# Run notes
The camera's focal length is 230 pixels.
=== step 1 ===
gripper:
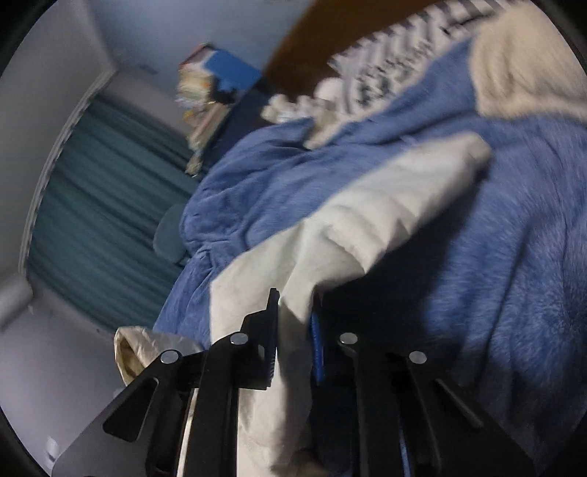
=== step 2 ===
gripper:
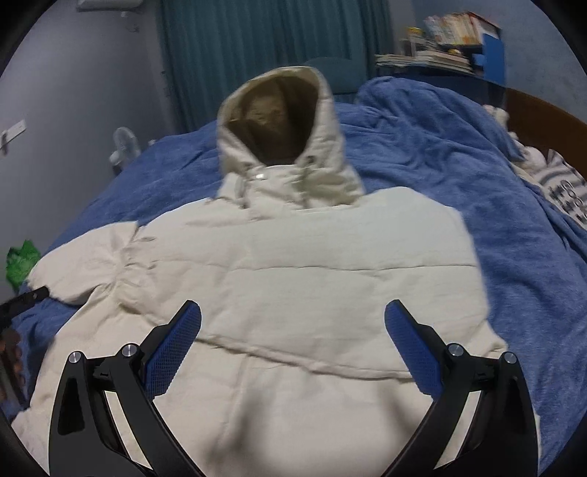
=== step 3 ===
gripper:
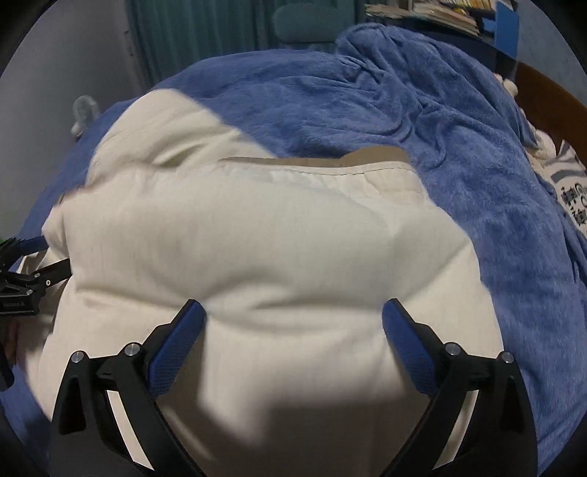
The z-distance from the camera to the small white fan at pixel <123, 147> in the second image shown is 52 inches.
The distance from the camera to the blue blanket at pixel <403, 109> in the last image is 15 inches.
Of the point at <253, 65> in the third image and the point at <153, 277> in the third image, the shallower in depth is the point at <153, 277> in the third image.
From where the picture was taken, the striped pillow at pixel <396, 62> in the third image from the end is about 14 inches away.
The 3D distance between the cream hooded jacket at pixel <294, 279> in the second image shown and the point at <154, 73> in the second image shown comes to 109 inches.
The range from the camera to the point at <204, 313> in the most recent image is 4 inches.
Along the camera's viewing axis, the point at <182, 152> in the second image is 28 inches out.
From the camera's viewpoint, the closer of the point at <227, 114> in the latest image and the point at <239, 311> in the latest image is the point at <239, 311> in the latest image.
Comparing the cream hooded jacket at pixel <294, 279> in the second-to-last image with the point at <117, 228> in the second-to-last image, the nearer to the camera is the cream hooded jacket at pixel <294, 279> in the second-to-last image.
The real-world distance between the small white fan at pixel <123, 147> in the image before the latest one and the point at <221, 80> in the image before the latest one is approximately 45 inches.
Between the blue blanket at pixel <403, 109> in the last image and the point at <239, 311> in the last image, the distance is 19 inches.
